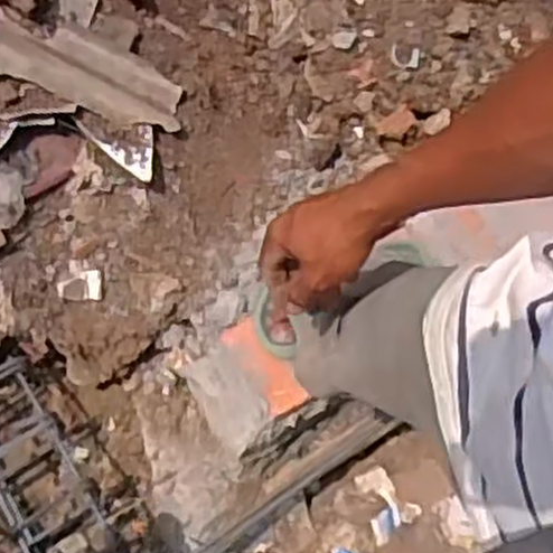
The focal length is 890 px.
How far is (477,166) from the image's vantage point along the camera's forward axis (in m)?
0.542

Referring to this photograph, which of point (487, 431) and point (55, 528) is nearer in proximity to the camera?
point (487, 431)

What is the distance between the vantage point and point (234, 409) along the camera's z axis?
1402mm

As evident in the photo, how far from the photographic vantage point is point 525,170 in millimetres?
522

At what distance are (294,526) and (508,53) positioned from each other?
900mm

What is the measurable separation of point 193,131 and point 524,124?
104.0 cm

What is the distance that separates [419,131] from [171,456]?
69.9 centimetres

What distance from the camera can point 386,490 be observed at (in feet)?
4.804

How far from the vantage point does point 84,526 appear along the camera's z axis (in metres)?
1.563

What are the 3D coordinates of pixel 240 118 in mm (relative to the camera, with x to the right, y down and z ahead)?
(-64, -275, 1539)

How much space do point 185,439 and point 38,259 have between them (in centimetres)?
39.9

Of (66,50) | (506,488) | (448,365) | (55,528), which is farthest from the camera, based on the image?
(55,528)

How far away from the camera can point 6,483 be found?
1562mm

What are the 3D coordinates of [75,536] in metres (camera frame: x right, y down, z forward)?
(-0.357, 0.462, 1.564)

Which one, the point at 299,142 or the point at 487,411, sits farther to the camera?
the point at 299,142

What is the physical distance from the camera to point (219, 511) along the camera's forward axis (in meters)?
1.507

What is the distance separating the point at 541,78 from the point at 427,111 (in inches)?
42.92

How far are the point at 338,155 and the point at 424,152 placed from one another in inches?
40.82

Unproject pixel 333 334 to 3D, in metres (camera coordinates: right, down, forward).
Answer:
(0.050, 0.052, 0.831)

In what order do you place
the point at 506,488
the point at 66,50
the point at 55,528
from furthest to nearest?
1. the point at 55,528
2. the point at 66,50
3. the point at 506,488

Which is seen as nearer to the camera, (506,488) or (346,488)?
(506,488)

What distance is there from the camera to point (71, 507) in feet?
5.131

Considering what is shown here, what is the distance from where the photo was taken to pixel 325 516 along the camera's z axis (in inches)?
57.28
